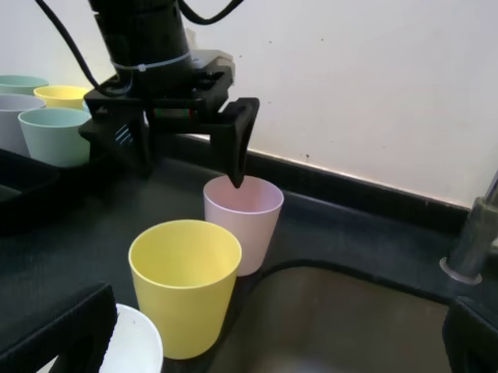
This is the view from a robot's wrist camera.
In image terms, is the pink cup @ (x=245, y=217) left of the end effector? yes
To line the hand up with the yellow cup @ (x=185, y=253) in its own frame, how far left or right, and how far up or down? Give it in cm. left by 8.1 centimetres and down by 10.6 centimetres
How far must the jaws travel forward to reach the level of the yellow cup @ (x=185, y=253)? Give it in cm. about 14.9 centimetres
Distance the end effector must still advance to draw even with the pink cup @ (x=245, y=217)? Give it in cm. about 18.2 centimetres
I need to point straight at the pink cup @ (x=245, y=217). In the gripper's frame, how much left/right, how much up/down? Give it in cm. left by 3.4 centimetres and down by 9.2 centimetres
